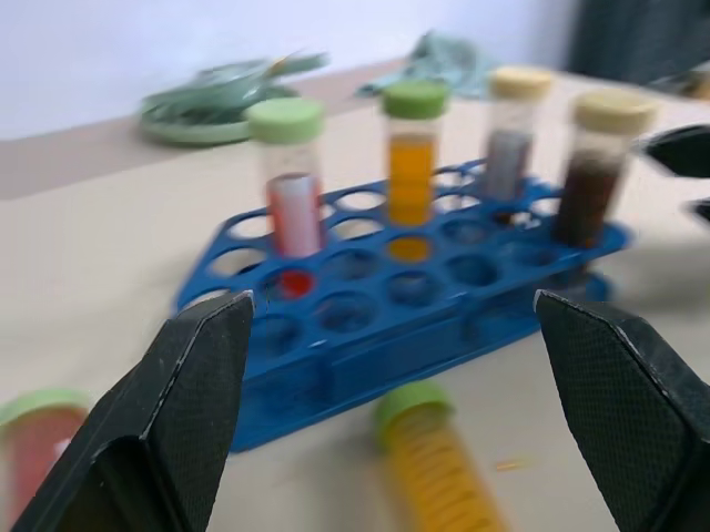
Question: Depth of the spot at x=191, y=83 from the viewer?
Answer: 55.7 cm

Question: How far does the camera sit from the spot at x=476, y=208?
Answer: 27.4 cm

Question: I'm checking: the spot at x=294, y=93 further than 30 cm from the camera?
Answer: Yes

